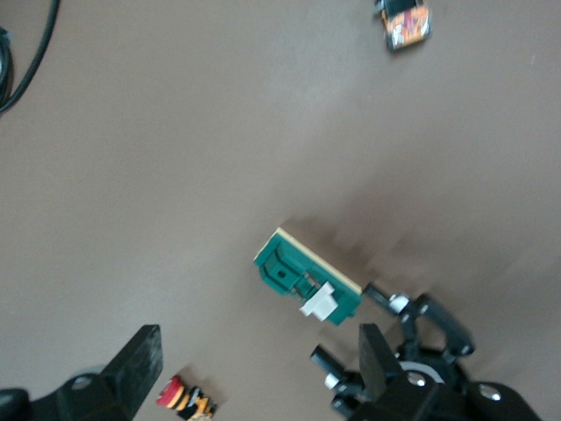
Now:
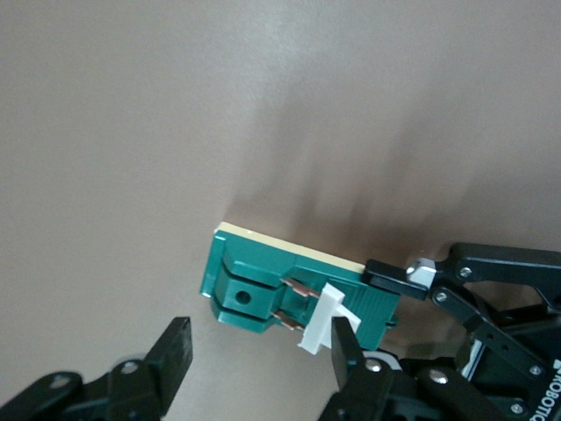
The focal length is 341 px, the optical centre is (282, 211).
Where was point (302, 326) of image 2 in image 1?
[305, 299]
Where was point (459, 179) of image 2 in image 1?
[417, 251]
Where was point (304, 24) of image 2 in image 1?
[365, 142]
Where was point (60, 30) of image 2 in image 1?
[231, 92]
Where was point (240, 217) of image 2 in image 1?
[290, 227]
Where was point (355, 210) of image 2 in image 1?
[355, 247]
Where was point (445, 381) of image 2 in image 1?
on the gripper
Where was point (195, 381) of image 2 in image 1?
[224, 310]
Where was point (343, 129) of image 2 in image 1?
[365, 203]
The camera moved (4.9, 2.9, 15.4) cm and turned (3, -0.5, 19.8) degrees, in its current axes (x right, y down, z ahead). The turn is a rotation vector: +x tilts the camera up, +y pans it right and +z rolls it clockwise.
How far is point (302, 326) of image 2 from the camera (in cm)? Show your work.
Same point in image 1: (305, 299)
Lens distortion: small
With the camera's turn undone = (305, 299) rotated by (-3, 0.5, -19.8) degrees = (340, 304)
Disparity in x = 340 - 302 = 38 px
Pixels from centre = 340 - 282 = 58 px
Depth = (focal length · move right - pixels from centre · move ahead) / disparity = (341 · 4.9 - 58 · 15.4) / 38 = (1670.9 - 893.2) / 38 = 777.7 / 38 = 20.5 cm
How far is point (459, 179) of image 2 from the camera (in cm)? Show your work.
Same point in image 1: (417, 251)
Lens distortion: small
With the camera's turn undone = (417, 251) rotated by (-3, 0.5, -19.8) degrees = (430, 220)
Disparity in y = 220 - 179 = 41 px
Pixels from centre = 220 - 211 = 9 px
Depth = (focal length · move down - pixels from centre · move ahead) / disparity = (341 · 2.9 - 9 · 15.4) / 41 = (988.9 - 138.6) / 41 = 850.3 / 41 = 20.7 cm
